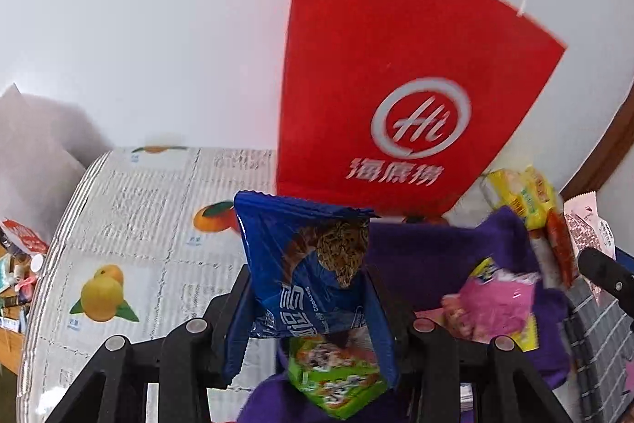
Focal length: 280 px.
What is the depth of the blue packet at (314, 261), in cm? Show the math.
Physical size ≈ 4.4 cm
Opposite edges: (247, 265), (365, 259)
Size in pixels = sqrt((365 - 247)^2 + (265 - 259)^2) = 118 px
Distance = focal length * physical size / size in pixels = 280 * 4.4 / 118 = 10.4 cm
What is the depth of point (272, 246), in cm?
9.7
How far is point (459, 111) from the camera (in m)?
0.197
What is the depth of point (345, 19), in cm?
14.3
